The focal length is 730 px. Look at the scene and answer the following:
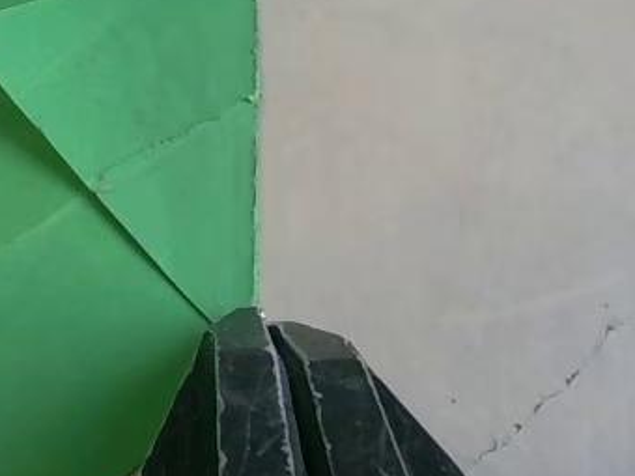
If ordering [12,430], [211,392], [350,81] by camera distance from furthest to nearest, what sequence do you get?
1. [350,81]
2. [12,430]
3. [211,392]

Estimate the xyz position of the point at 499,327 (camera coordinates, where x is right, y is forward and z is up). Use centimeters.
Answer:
(2.5, 10.6, -1.3)

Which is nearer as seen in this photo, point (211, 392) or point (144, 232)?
point (211, 392)

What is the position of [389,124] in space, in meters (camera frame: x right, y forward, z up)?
(0.011, 0.123, 0.019)

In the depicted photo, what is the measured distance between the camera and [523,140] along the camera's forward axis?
0.398ft

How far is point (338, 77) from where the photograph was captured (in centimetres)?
12.7

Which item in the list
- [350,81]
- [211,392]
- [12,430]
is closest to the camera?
[211,392]

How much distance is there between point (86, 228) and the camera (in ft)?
0.355

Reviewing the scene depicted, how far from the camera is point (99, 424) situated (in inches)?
3.74

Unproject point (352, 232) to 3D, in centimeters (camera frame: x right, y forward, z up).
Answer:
(0.5, 11.4, 0.1)

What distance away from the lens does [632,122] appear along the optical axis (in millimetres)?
123

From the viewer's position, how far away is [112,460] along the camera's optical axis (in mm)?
92

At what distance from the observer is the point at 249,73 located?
0.418 ft

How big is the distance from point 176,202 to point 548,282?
0.056m

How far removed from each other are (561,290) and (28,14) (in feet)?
0.334

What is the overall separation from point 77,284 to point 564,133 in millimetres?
80

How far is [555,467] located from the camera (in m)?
0.096

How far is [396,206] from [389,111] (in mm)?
18

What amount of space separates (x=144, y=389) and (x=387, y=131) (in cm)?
5.7

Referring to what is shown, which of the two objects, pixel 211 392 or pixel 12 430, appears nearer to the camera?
pixel 211 392

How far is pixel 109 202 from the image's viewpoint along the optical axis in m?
0.110
